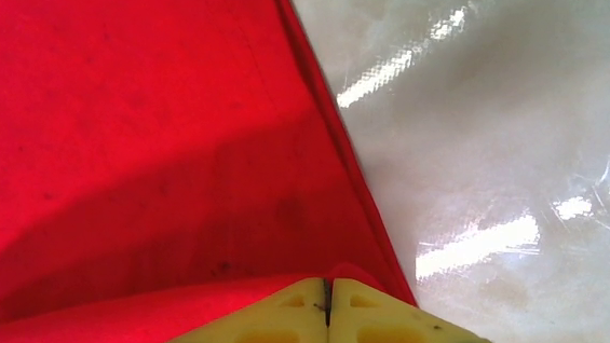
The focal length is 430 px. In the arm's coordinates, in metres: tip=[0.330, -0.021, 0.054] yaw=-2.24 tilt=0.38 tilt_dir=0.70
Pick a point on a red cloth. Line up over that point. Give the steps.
Red cloth: pixel (167, 152)
Going straight down, the gripper lands at: (381, 206)
Gap right in the image ≈ -0.085 m
Gap up in the image ≈ 0.004 m
Image right, in the arm's axes = (cos(yaw), sin(yaw)) = (cos(-2.24), sin(-2.24)) = (-0.620, -0.784)
Image up, in the arm's axes = (-sin(yaw), cos(yaw)) = (0.784, -0.620)
Move = gap right × image right + gap up × image up = -0.085 × (-0.620, -0.784) + 0.004 × (0.784, -0.620) = (0.056, 0.064) m
Goal = tip + move = (0.330, -0.021) + (0.056, 0.064) = (0.386, 0.043) m
Distance to move = √(0.056² + 0.064²) = 0.085 m
Already lined up (within 0.02 m)? 0.085 ≥ 0.02, so no
